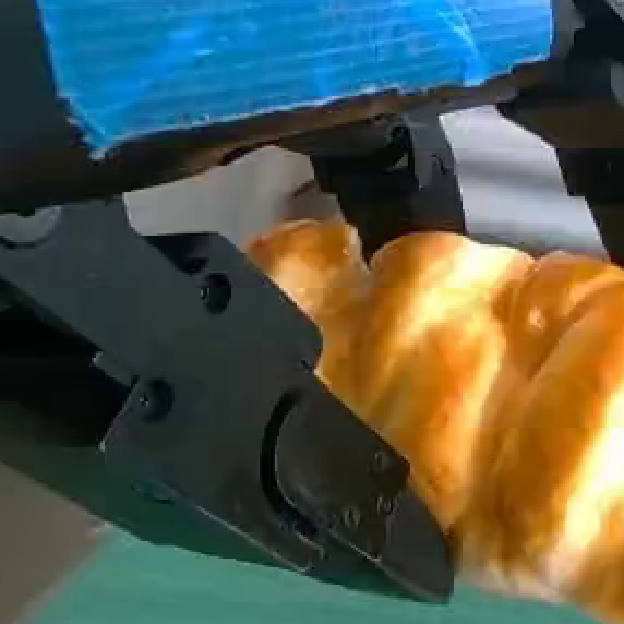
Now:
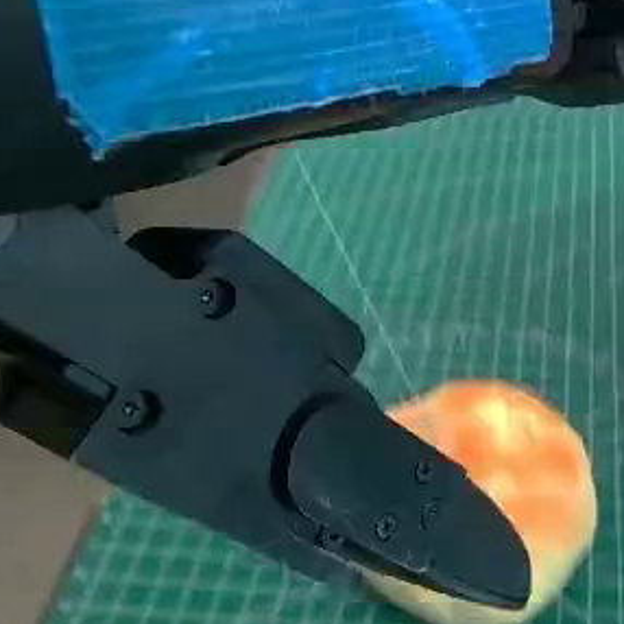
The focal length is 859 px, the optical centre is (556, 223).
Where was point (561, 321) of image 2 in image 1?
out of view
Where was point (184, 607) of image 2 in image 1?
out of view
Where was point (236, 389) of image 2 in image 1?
on the gripper
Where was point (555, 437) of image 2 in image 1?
out of view
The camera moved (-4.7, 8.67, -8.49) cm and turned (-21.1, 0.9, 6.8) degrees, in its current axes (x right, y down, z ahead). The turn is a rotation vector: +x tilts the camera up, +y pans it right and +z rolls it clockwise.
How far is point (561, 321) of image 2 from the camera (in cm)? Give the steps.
In image 1: out of view, so can't triangulate
Estimated depth ≈ 36.2 cm
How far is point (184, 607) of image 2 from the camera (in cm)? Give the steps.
In image 1: out of view, so can't triangulate
Estimated depth ≈ 25.9 cm
